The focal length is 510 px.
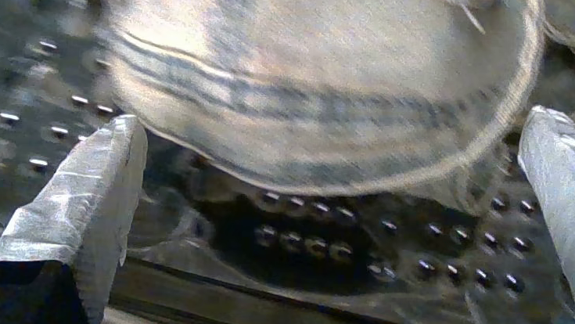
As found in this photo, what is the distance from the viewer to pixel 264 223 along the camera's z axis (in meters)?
0.205

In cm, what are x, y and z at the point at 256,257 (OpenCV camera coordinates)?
(-1.2, 3.8, 20.1)

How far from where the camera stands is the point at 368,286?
19.2cm

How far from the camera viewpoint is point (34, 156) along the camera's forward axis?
0.198m

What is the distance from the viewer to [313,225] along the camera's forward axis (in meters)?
0.204

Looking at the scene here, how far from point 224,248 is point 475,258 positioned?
98 millimetres

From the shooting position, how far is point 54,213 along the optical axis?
0.086m

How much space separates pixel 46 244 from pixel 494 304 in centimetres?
15.6

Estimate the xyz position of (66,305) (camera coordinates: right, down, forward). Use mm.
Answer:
(-34, 22, 78)

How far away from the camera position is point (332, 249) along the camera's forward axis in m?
0.200

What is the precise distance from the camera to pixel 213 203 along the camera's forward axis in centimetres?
20.9

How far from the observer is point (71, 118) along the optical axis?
206 millimetres

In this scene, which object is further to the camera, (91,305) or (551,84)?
(551,84)

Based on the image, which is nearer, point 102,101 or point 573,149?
point 573,149

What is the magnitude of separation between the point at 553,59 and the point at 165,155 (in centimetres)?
16.7

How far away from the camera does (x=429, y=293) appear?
18.7cm

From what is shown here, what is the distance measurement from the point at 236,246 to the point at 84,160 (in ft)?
0.363

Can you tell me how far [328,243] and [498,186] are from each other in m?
0.070

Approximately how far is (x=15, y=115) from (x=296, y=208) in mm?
119

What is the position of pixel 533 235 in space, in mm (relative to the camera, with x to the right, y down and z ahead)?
(95, 28, 192)
